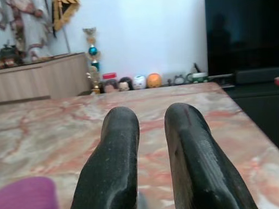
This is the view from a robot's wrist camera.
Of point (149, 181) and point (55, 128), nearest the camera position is point (149, 181).
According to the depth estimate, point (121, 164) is 6.3 centimetres from the camera.
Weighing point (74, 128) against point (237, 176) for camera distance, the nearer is point (237, 176).
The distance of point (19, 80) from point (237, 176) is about 122.7 centimetres.
